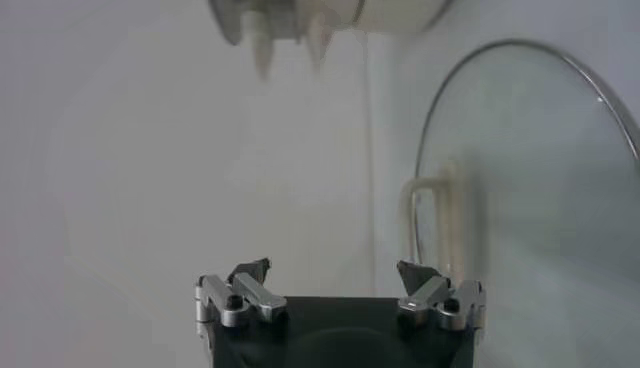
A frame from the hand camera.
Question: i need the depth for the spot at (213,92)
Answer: 64.9 cm

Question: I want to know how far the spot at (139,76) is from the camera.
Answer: 64.2 cm

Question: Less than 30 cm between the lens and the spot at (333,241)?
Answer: no

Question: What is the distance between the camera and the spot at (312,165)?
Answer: 66.1 cm

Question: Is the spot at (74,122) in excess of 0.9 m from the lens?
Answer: no

